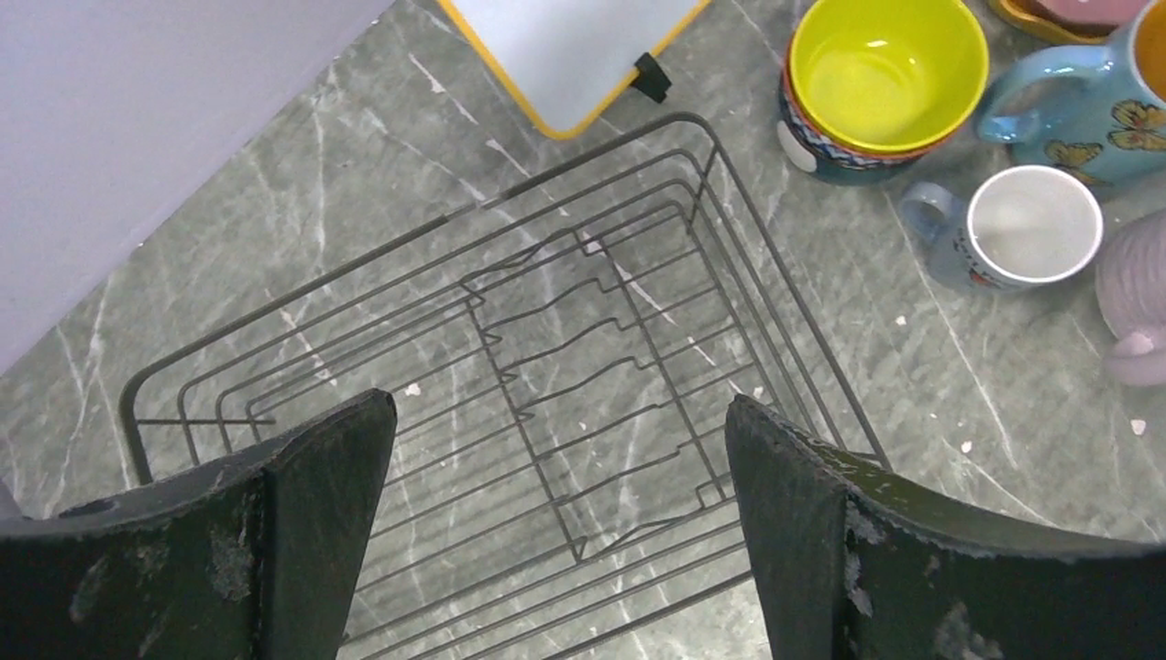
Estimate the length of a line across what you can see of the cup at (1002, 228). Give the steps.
Real span ~ 6.8 cm
Endpoints: (994, 174), (1012, 290)
Span in the image = sqrt((1012 - 994)**2 + (290 - 174)**2) = 117 px
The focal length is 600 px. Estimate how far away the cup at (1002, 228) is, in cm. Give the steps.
Depth = focal length * real span / span in the image = 600 * 6.8 / 117 = 34.9 cm
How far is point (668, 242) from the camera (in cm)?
45.0
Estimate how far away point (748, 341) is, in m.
0.427
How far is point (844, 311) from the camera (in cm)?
42.5
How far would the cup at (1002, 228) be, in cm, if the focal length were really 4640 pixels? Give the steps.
Depth = focal length * real span / span in the image = 4640 * 6.8 / 117 = 269.7 cm
